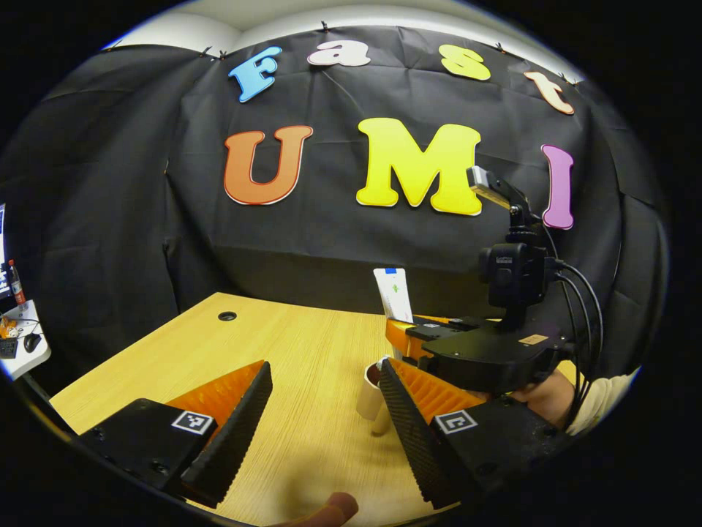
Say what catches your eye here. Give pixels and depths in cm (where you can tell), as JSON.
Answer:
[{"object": "cup", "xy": [372, 391]}, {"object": "wooden tabletop", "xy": [275, 351], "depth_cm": 42.5}]

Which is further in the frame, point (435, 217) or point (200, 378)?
point (435, 217)

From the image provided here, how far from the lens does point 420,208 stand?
1.834 ft

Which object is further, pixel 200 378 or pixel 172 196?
pixel 172 196

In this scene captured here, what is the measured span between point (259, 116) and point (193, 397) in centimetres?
81.6

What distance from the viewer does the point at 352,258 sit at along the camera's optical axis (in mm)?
594

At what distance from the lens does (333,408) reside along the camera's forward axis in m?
0.295

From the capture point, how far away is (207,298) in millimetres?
621

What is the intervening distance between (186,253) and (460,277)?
835 millimetres

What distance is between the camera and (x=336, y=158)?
1.867ft

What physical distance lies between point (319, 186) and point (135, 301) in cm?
71.6

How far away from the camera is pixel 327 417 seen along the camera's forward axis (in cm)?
27.6

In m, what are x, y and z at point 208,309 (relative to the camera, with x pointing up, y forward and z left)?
(-0.146, 0.553, 0.394)

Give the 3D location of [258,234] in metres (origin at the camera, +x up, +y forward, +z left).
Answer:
(0.093, 0.608, 0.255)

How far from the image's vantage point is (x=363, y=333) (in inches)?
21.01

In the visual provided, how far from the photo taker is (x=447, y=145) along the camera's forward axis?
0.508 meters

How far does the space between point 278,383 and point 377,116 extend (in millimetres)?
750
